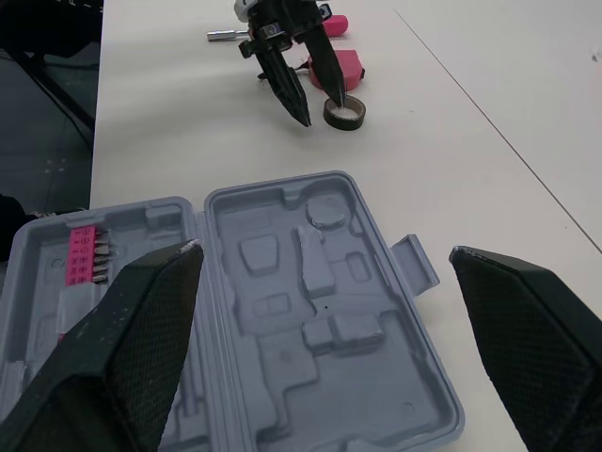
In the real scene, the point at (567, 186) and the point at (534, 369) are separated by 34.2 centimetres, point to point.
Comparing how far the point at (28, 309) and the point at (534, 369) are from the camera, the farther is the point at (28, 309).
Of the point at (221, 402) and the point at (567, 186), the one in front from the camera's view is the point at (221, 402).
